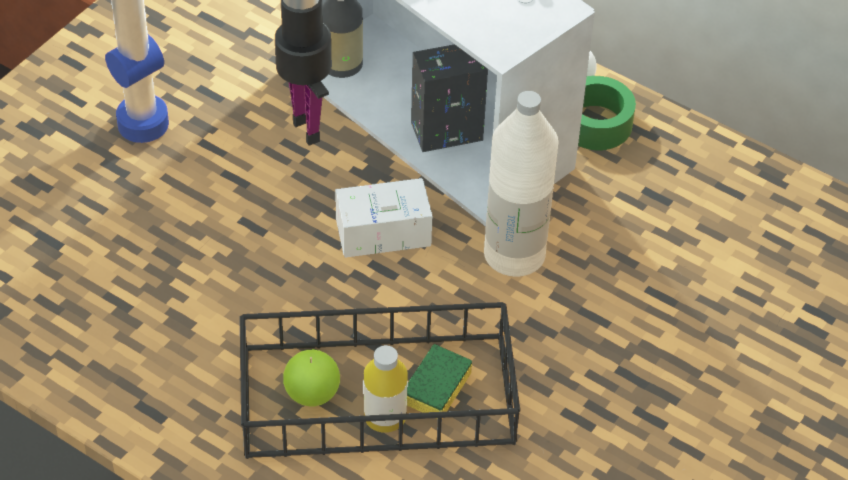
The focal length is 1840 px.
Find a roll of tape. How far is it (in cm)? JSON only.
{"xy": [611, 127], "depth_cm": 272.3}
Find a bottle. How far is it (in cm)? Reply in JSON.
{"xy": [520, 189], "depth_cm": 245.7}
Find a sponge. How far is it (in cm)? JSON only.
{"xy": [438, 380], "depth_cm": 244.2}
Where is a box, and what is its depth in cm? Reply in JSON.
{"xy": [447, 98], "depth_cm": 266.1}
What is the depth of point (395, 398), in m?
2.368
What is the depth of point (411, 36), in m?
2.878
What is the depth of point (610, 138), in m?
2.742
